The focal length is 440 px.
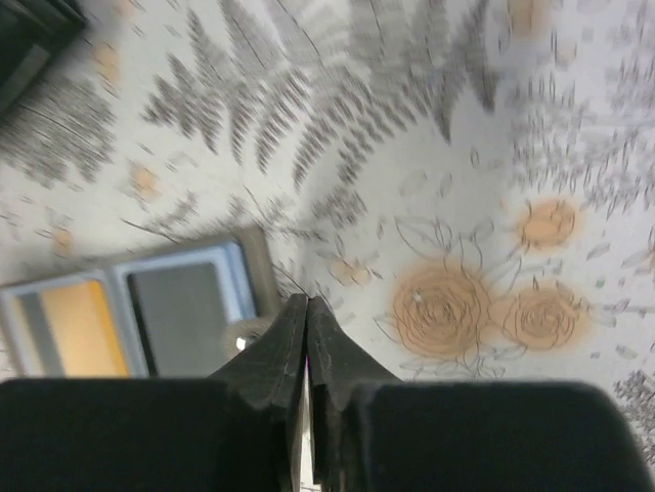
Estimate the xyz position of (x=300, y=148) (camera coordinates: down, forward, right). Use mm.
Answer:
(-43, 195, -12)

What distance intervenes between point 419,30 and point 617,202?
10.2 centimetres

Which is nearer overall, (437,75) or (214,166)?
(437,75)

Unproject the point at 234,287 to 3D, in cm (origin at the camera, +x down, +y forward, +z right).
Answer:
(1.9, 20.2, -4.3)

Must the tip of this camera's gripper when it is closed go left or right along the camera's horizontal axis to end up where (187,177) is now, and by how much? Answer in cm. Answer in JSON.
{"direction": "left", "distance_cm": 6.0}

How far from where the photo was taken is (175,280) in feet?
0.69

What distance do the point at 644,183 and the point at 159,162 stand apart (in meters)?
0.20

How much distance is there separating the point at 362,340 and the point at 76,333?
148mm

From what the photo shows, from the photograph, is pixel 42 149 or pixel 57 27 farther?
pixel 42 149

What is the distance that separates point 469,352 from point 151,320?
0.15 meters

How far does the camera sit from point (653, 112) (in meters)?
0.17

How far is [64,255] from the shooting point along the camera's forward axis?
23.1 centimetres

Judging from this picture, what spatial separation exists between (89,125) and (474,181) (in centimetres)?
18.4

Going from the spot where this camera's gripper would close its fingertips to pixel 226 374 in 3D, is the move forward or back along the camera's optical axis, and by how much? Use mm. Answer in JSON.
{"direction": "back", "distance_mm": 69}

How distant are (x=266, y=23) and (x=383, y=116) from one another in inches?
2.53

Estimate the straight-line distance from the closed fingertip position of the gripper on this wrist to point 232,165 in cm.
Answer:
8.7

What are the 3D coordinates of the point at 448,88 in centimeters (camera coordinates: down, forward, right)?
(-6.3, 17.9, 4.8)

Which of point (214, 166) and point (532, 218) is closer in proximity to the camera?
point (532, 218)

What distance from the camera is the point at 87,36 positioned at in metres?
0.21

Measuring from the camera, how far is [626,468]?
3.0cm

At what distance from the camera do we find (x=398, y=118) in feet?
0.60

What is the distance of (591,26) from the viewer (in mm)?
165

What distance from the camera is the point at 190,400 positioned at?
32mm

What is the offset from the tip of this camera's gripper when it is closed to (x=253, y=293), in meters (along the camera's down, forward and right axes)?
(0.002, 0.055, -0.027)

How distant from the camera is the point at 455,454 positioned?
0.03m
